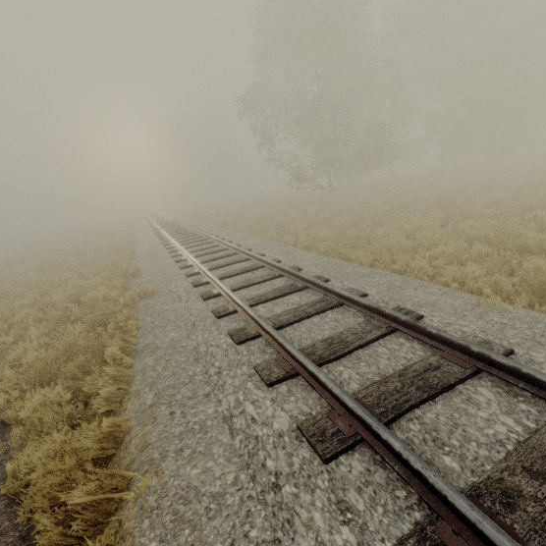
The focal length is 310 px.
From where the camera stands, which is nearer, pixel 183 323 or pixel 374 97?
pixel 183 323

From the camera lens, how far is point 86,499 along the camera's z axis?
9.20 ft

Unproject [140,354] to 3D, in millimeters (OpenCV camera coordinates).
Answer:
(-2272, 1425, 5488)

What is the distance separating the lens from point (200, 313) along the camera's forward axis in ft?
20.7

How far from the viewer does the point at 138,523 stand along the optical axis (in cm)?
262

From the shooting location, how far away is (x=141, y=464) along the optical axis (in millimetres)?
3198

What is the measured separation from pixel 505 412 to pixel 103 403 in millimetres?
4878

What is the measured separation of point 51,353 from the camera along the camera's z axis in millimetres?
6099

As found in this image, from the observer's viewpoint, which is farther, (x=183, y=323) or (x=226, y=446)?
(x=183, y=323)

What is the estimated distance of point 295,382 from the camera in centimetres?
365

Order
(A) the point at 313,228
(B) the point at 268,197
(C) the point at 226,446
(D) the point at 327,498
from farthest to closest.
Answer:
1. (B) the point at 268,197
2. (A) the point at 313,228
3. (C) the point at 226,446
4. (D) the point at 327,498

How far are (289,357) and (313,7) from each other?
2912 centimetres

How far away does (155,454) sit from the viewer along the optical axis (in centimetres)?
325

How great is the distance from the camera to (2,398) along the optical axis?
485cm

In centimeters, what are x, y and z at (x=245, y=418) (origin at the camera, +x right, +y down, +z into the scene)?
(-28, 155, 331)

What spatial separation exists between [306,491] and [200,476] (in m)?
1.05

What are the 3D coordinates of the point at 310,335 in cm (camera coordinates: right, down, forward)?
(57, 93, 463)

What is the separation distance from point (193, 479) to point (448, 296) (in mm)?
4748

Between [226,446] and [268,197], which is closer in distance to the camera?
[226,446]

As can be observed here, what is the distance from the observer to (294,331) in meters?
4.85

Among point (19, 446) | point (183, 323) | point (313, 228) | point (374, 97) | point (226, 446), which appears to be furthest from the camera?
point (374, 97)
